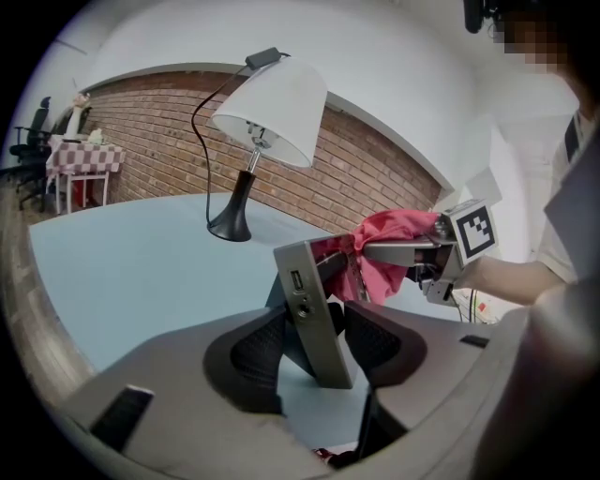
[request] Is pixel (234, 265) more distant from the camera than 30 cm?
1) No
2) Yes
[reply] 1) No
